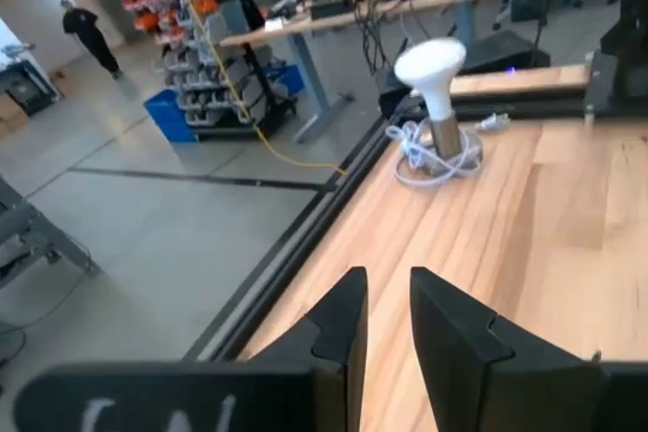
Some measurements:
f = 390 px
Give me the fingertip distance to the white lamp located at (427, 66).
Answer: Around 17.6 in, I'd say.
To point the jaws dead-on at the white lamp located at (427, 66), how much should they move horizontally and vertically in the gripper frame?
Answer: Move 3.2 in to the right and 2.8 in up.
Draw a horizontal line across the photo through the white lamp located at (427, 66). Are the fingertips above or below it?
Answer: In the photo, the fingertips are below the white lamp located at (427, 66).
